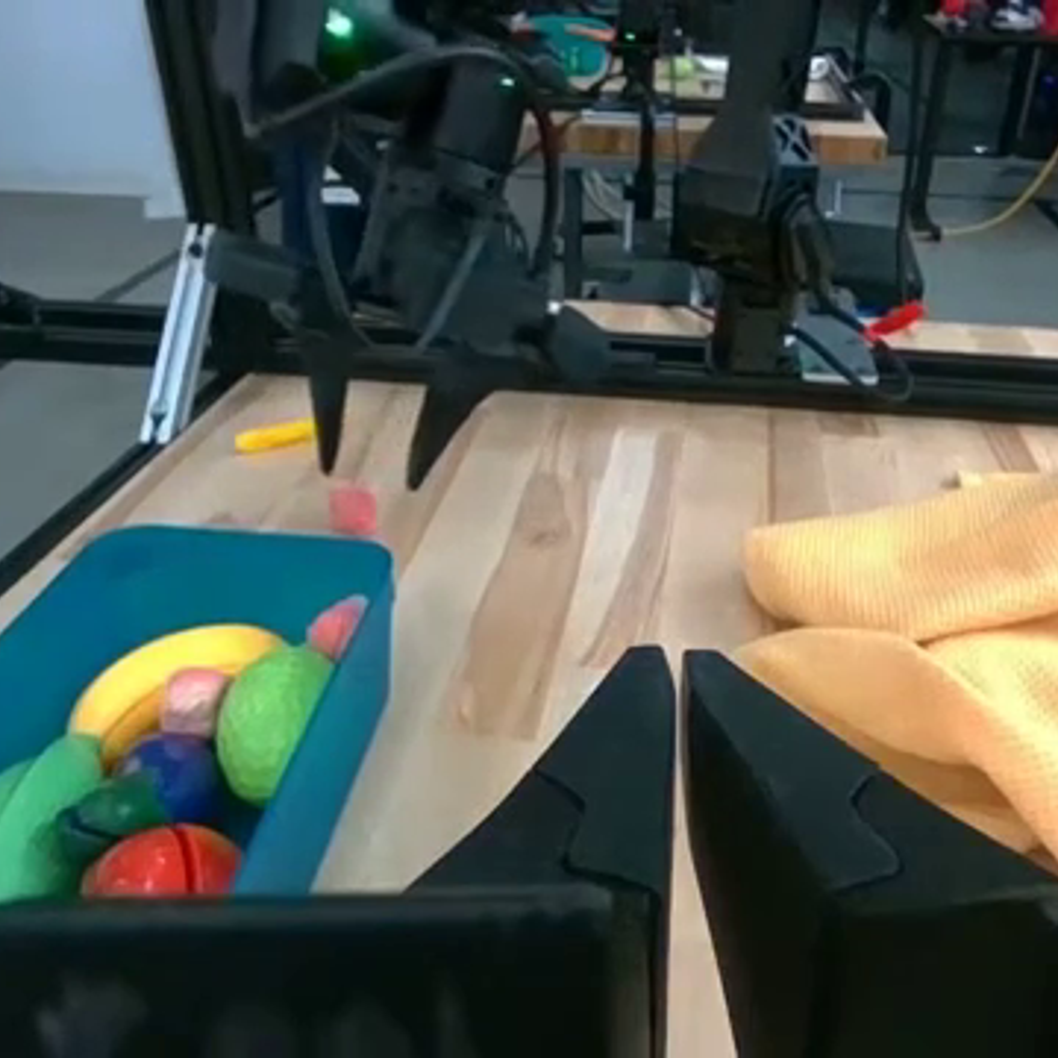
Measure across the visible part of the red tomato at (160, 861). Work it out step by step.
True size ~ 3.8 cm
Edge pixels: (98, 861), (239, 861)
Size in the image = 239 - 98 = 141 px
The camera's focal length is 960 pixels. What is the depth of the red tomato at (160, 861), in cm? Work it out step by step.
Depth = focal length * true size / size in the image = 960 * 3.8 / 141 = 25.9 cm
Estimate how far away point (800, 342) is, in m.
0.657
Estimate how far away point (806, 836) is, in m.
0.065
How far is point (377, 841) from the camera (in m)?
0.345
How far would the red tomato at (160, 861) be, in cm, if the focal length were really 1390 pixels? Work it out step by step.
Depth = focal length * true size / size in the image = 1390 * 3.8 / 141 = 37.5 cm
